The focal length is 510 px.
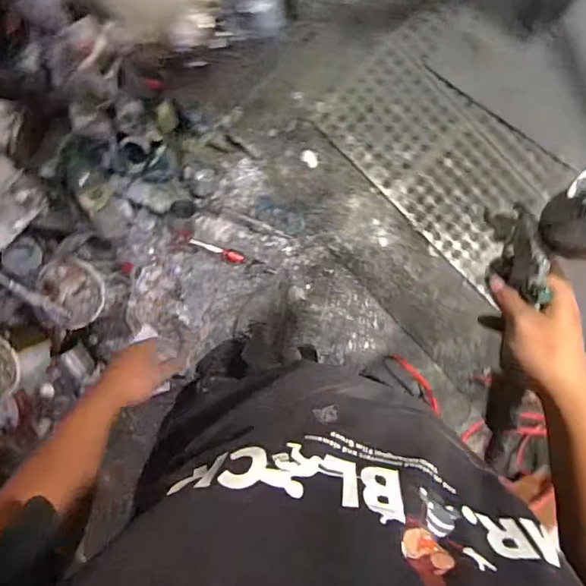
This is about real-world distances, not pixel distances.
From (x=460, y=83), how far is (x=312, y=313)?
2.424ft

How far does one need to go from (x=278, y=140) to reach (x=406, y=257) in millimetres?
471

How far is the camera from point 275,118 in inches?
53.85

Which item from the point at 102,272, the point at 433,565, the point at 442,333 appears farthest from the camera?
the point at 442,333

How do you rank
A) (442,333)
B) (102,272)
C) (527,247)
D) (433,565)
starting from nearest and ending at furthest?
(433,565) → (527,247) → (102,272) → (442,333)

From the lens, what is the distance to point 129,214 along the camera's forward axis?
4.343 feet

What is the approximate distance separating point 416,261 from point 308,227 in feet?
1.017

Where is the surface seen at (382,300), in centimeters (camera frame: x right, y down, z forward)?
(24.6, 2.0, 141.5)

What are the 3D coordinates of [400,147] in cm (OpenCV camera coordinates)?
(28.9, -39.1, 138.0)

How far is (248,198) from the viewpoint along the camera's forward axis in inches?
55.71

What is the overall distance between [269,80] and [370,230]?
1.552ft

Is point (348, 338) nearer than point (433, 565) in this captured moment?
No

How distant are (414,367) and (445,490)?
107.9 centimetres

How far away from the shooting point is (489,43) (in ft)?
4.380

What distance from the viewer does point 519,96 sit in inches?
52.93

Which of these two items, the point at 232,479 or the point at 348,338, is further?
the point at 348,338

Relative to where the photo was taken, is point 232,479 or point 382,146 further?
point 382,146

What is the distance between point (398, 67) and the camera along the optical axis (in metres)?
1.375

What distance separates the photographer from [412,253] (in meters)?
1.406

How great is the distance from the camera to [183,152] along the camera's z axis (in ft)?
4.384

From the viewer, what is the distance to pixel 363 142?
1385mm

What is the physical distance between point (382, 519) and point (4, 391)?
1304mm

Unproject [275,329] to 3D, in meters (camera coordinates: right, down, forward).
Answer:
(-0.049, 0.099, 1.408)
